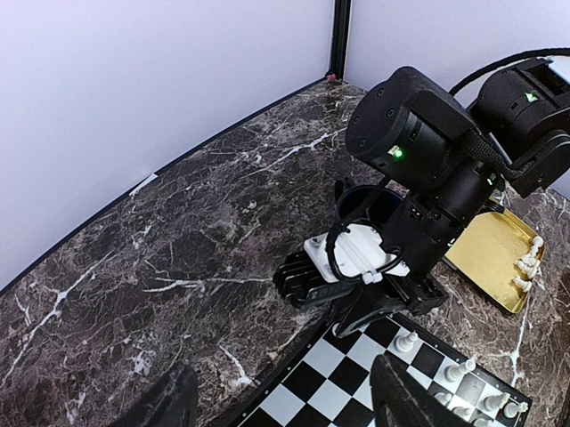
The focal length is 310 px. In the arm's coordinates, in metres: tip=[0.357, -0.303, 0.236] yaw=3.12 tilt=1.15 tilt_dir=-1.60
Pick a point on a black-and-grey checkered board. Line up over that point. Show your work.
Black-and-grey checkered board: pixel (323, 391)
Spot straight below the gripper: (281, 418)
Error right in the image ≈ 0.041 m
Error up in the image ≈ 0.026 m
Image right, in the arm's axes = (cos(yaw), sin(yaw)) = (cos(3.12), sin(3.12)) = (-1.000, 0.022)
Image up, in the arm's axes = (-sin(yaw), cos(yaw)) = (-0.022, -1.000)
Move = error right × image right + error up × image up = 0.041 × (-1.000, 0.022) + 0.026 × (-0.022, -1.000) = (-0.042, -0.025) m
Goal = tip + move = (0.357, -0.303) + (-0.042, -0.025) = (0.315, -0.328) m
Length of the move = √((-0.042)² + (-0.025)²) = 0.049 m
Lined up already (within 0.02 m)? 0.049 ≥ 0.02, so no
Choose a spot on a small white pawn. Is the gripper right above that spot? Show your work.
Small white pawn: pixel (493, 402)
Spot straight below the gripper: (281, 418)
Error right in the image ≈ 0.222 m
Error up in the image ≈ -0.020 m, after correcting for the viewing angle (in raw pixels, the point is above the landing spot)
Image right, in the arm's axes = (cos(yaw), sin(yaw)) = (cos(3.12), sin(3.12)) = (-1.000, 0.022)
Image up, in the arm's axes = (-sin(yaw), cos(yaw)) = (-0.022, -1.000)
Move = error right × image right + error up × image up = 0.222 × (-1.000, 0.022) + (-0.020) × (-0.022, -1.000) = (-0.222, 0.025) m
Goal = tip + move = (0.357, -0.303) + (-0.222, 0.025) = (0.135, -0.278) m
Length of the move = √((-0.222)² + 0.025²) = 0.223 m
Lined up (within 0.02 m)? 0.223 ≥ 0.02, so no
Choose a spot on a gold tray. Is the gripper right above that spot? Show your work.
Gold tray: pixel (495, 239)
Spot straight below the gripper: (281, 418)
Error right in the image ≈ 0.333 m
Error up in the image ≈ 0.208 m
Image right, in the arm's axes = (cos(yaw), sin(yaw)) = (cos(3.12), sin(3.12)) = (-1.000, 0.022)
Image up, in the arm's axes = (-sin(yaw), cos(yaw)) = (-0.022, -1.000)
Move = error right × image right + error up × image up = 0.333 × (-1.000, 0.022) + 0.208 × (-0.022, -1.000) = (-0.338, -0.201) m
Goal = tip + move = (0.357, -0.303) + (-0.338, -0.201) = (0.019, -0.504) m
Length of the move = √((-0.338)² + (-0.201)²) = 0.393 m
Lined up (within 0.02 m)? 0.393 ≥ 0.02, so no
